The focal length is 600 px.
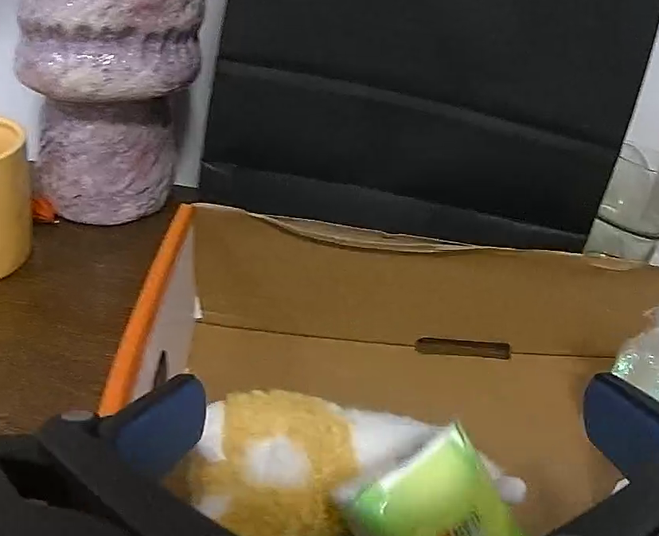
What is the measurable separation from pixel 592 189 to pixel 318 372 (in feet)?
0.673

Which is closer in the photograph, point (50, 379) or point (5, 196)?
point (50, 379)

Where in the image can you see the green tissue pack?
(439,500)

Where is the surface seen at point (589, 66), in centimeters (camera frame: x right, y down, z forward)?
(15.2, -11.9, 31.3)

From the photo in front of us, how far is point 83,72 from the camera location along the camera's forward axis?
32.6 centimetres

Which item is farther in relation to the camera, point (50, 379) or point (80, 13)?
point (80, 13)

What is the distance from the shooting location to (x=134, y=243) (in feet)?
1.278

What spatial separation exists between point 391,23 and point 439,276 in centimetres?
14.7

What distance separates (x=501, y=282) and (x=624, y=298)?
85mm

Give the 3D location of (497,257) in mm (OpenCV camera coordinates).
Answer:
(90, -5, 312)

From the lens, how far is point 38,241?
1.216 feet

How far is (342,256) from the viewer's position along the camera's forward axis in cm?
30.8

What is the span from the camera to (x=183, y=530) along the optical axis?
0.067 metres

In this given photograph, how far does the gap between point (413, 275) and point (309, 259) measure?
5.6 centimetres

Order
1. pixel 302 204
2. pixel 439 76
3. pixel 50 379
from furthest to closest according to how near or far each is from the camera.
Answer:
pixel 302 204, pixel 439 76, pixel 50 379

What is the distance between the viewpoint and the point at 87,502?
0.077 metres

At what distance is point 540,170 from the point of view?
0.349 meters

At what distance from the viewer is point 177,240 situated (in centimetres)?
25.8
